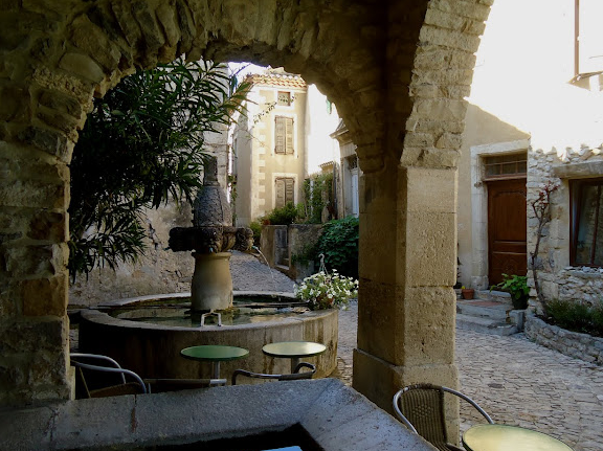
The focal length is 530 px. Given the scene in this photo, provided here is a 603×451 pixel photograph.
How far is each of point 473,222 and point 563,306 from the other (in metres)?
2.21

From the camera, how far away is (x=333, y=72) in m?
3.21

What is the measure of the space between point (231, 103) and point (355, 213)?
873 centimetres

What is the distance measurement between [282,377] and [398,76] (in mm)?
1882

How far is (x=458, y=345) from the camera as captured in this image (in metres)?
6.19

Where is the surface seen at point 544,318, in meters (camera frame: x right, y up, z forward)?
(3.12, -1.19, 6.64)

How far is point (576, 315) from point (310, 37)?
4893 millimetres

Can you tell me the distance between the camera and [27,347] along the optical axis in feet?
7.89

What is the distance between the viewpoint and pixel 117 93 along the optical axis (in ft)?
12.7

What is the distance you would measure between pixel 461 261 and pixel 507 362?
302cm

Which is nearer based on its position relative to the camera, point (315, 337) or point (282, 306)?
point (315, 337)

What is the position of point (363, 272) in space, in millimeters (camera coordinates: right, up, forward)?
(437, -329, 3679)

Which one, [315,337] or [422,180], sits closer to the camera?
[422,180]

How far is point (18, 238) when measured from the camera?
7.89 ft

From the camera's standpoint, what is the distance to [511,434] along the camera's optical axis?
199 centimetres

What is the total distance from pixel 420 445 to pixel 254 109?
16.4 meters

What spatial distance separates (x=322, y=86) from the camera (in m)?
3.42

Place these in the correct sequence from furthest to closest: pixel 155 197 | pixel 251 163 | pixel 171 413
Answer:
1. pixel 251 163
2. pixel 155 197
3. pixel 171 413

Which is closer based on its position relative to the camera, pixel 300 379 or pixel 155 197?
pixel 300 379

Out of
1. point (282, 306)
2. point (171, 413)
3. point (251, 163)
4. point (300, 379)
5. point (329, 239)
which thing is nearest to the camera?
point (171, 413)

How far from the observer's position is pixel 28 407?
2.38 meters

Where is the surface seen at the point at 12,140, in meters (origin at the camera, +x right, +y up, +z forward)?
(-1.28, 0.38, 2.40)

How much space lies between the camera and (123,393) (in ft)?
9.36
